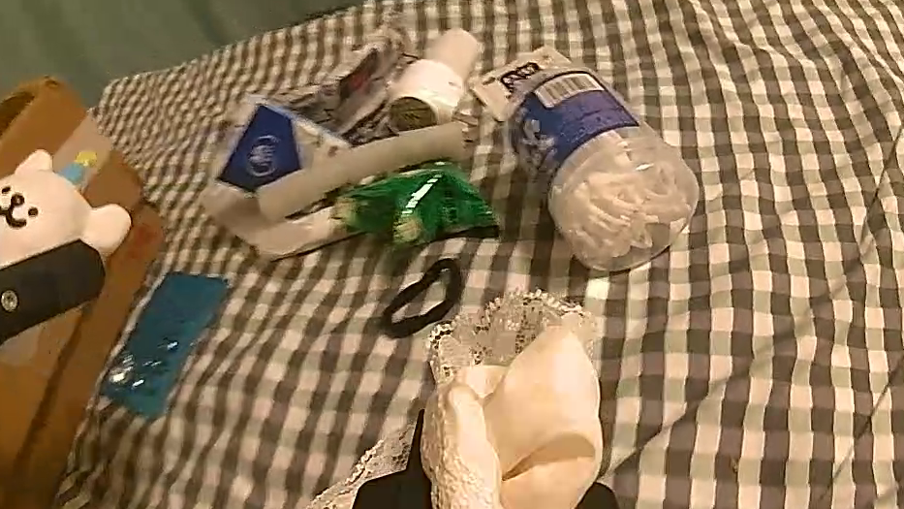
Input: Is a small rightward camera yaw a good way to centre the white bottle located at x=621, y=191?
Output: yes
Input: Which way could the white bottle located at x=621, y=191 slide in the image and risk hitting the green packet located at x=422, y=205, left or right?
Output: left
